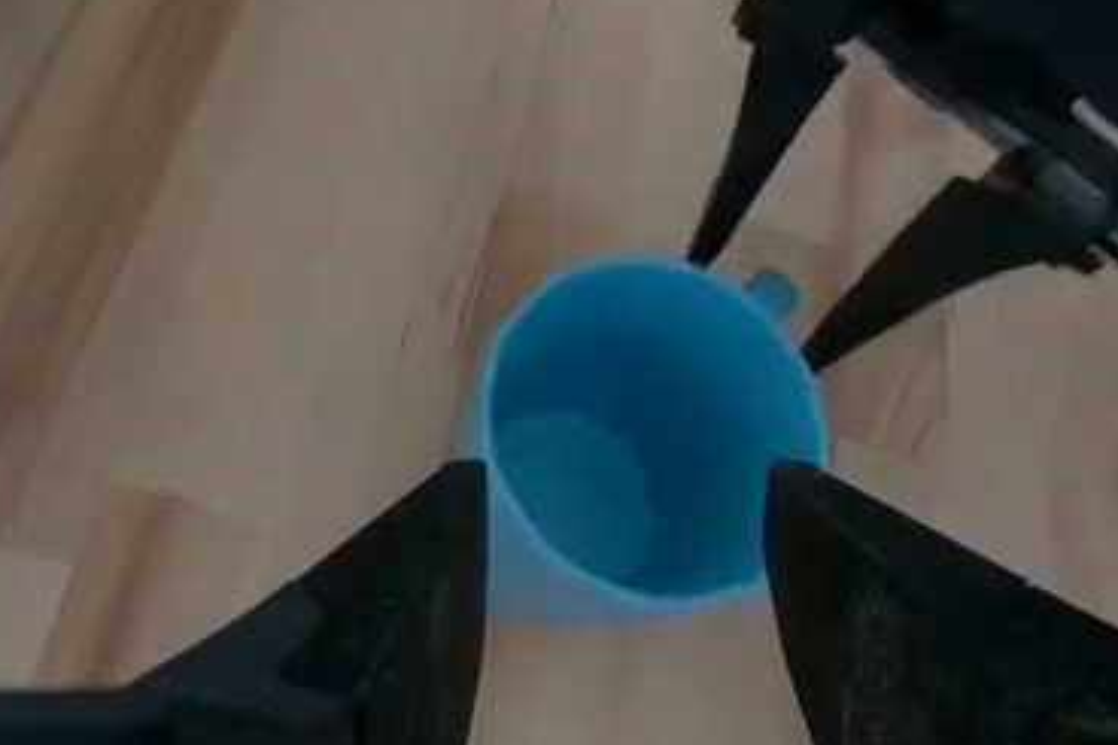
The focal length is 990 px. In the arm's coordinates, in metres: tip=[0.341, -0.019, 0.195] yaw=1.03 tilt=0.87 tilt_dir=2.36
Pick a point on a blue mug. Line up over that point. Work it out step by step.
Blue mug: pixel (645, 396)
Spot straight below the gripper: (404, 730)
Offset right in the image ≈ 0.060 m
Offset up in the image ≈ 0.092 m
Image right, in the arm's axes = (cos(yaw), sin(yaw)) = (cos(1.03), sin(1.03)) = (0.515, 0.857)
Image up, in the arm's axes = (-sin(yaw), cos(yaw)) = (-0.857, 0.515)
Move = offset right * image right + offset up * image up = 0.060 * (0.515, 0.857) + 0.092 * (-0.857, 0.515) = (-0.048, 0.099) m
Target = tip + move = (0.341, -0.019) + (-0.048, 0.099) = (0.293, 0.080) m
Length of the move = sqrt((-0.048)^2 + 0.099^2) = 0.110 m
Lined up before the move (within 0.02 m)? 0.110 >= 0.02, so no
